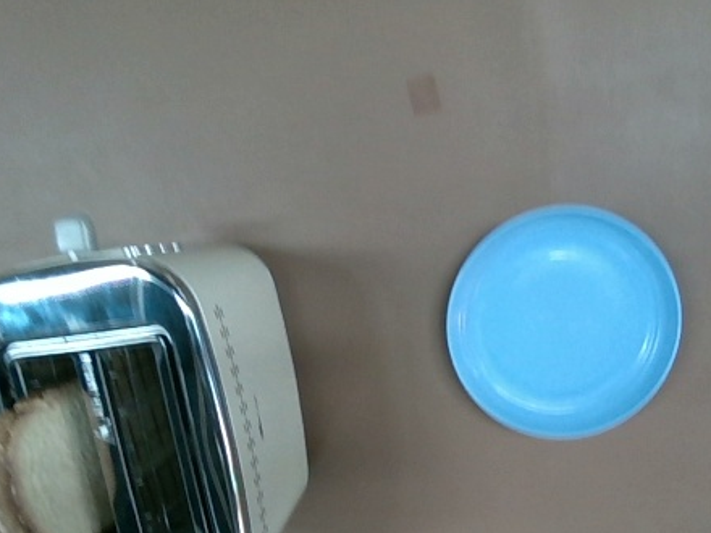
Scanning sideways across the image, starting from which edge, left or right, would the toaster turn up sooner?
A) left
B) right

A

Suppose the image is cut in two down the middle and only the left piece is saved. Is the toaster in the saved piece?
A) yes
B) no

A

